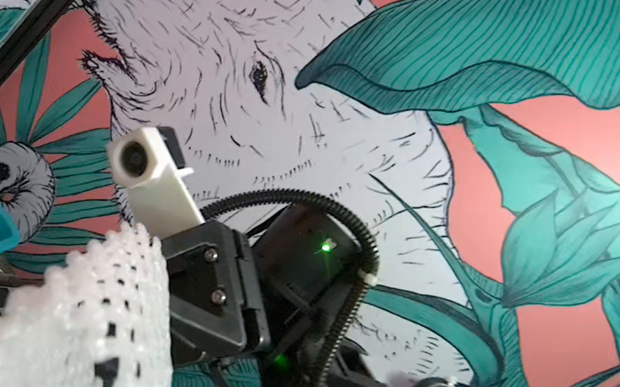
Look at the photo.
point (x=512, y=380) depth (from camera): 0.766 metres
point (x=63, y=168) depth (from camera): 0.708 metres
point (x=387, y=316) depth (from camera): 0.748 metres
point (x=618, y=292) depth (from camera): 0.766 metres
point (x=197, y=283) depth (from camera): 0.245 metres
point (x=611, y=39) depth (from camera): 0.740 metres
